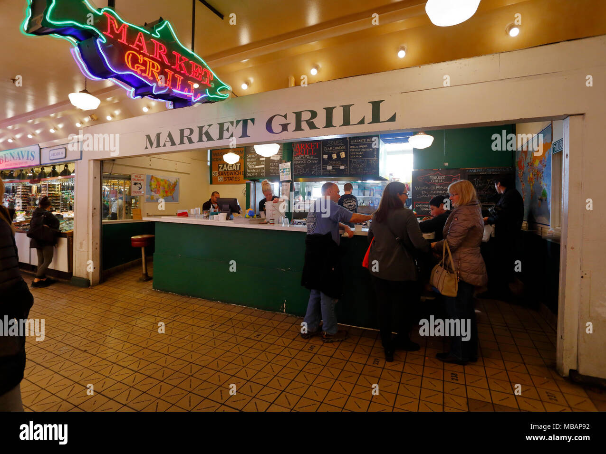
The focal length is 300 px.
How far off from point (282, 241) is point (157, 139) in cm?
258

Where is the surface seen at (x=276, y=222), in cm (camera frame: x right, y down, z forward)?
(-40, -6, 453)

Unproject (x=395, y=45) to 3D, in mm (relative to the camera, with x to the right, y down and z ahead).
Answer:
(1345, -2646, 4364)

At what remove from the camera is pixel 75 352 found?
3.15m

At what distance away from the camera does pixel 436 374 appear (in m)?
2.70

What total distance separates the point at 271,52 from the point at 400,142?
3304 millimetres

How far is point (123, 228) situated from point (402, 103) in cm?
643

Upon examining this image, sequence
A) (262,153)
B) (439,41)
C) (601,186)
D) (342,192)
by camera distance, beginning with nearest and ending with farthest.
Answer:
(601,186), (439,41), (262,153), (342,192)

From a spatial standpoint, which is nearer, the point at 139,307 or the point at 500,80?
the point at 500,80

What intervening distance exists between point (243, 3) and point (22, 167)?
22.5 feet

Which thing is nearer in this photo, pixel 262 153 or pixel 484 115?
pixel 484 115

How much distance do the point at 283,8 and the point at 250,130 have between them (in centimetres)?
159

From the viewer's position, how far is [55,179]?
705 cm

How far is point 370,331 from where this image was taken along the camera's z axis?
12.1 ft

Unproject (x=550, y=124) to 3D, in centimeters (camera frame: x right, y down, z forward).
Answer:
(351, -145, 423)

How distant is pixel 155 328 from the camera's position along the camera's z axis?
12.2ft

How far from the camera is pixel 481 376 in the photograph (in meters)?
2.68

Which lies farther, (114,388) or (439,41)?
(439,41)

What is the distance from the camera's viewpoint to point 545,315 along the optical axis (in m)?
4.04

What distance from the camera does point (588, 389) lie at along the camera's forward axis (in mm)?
2487

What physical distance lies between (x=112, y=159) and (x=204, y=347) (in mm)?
4219

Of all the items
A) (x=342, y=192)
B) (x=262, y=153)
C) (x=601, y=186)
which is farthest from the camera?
(x=342, y=192)

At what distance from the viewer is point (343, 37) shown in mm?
4349
